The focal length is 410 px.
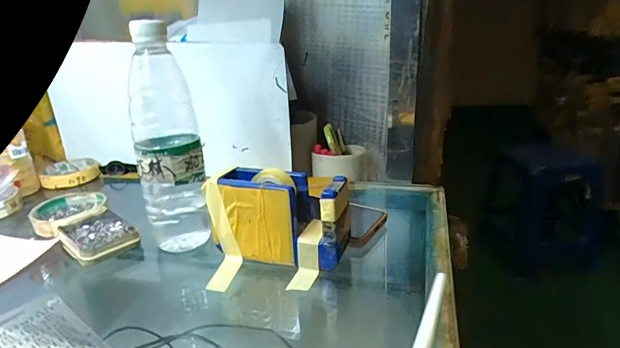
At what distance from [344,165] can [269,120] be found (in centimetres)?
13.2

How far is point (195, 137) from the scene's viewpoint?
43.2cm

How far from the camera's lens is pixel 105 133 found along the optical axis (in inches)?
28.09

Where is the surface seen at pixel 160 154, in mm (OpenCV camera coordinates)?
(-143, -18, 390)

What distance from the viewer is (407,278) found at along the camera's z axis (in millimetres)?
617

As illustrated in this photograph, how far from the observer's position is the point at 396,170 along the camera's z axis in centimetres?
60.3

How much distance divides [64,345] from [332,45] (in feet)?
1.697

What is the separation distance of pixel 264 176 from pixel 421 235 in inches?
11.49

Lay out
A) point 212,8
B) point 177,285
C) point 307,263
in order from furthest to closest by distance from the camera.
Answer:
point 177,285 > point 212,8 > point 307,263

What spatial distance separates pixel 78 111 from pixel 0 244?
305mm

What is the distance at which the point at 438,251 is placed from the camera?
1.327 feet

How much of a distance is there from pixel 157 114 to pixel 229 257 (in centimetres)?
16.3

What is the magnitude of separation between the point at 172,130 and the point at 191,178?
5.8cm

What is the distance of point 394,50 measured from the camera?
1.753 ft

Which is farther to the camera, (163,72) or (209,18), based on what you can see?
(209,18)

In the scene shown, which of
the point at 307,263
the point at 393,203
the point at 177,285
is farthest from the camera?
the point at 177,285

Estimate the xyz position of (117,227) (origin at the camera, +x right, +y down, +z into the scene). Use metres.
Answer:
(-0.223, 0.062, 0.473)

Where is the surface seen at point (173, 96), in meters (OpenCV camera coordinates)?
(-0.138, -0.078, 0.411)

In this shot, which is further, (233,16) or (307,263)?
(233,16)

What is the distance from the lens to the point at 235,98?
57.4 cm

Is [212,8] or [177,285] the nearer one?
[212,8]

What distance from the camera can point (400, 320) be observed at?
542 mm

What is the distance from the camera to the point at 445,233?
440 millimetres
